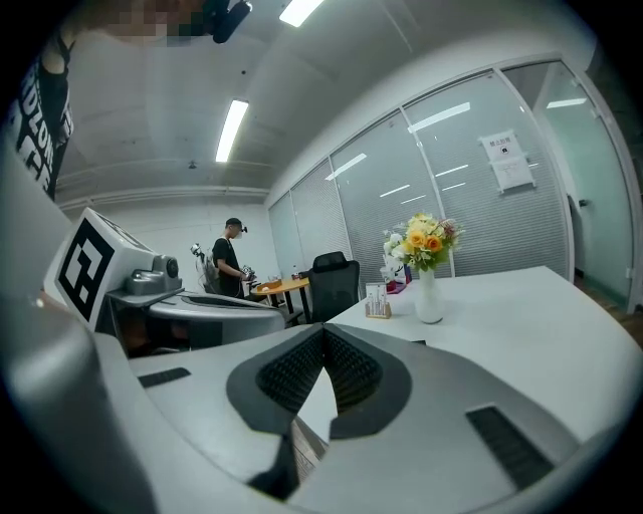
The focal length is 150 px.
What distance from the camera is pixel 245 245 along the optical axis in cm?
349.4

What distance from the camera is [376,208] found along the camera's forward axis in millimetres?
1625

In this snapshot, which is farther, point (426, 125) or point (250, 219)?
point (250, 219)

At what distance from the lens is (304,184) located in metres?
2.563

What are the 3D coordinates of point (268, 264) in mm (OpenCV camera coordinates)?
(-1398, 292, 3744)

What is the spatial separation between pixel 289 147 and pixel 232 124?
1.443 metres

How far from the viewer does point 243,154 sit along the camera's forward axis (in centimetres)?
293.0

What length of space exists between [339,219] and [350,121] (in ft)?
4.507

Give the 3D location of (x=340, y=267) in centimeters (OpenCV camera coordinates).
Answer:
(16.5, 14.4, 149.7)

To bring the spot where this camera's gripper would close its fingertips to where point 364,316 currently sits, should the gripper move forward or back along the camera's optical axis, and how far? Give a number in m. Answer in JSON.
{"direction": "forward", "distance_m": 0.523}

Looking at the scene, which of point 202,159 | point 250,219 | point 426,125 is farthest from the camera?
point 250,219

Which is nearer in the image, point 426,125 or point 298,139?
point 426,125

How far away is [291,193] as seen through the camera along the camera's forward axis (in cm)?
291.6

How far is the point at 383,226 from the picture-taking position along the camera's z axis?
1.599 meters

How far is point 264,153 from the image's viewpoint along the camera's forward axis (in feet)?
10.328

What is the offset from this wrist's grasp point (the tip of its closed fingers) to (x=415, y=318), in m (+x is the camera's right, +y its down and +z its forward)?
(0.351, 0.193, 0.386)

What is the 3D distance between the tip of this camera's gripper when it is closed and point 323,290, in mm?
1380

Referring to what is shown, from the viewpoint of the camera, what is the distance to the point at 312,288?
1.489 meters

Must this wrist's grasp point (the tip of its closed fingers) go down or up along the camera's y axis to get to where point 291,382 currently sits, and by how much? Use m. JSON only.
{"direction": "down", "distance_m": 0.018}

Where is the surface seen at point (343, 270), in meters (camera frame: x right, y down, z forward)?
(0.192, 0.171, 1.467)

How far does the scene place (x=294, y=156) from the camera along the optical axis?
8.778 feet

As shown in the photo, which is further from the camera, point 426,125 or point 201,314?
point 426,125

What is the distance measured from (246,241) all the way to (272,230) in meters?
0.729

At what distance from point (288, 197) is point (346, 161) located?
1.596m

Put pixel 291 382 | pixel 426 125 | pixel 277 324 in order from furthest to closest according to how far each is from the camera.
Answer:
pixel 426 125
pixel 277 324
pixel 291 382

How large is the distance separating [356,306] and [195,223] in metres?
3.878

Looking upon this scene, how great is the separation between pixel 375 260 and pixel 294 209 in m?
1.913
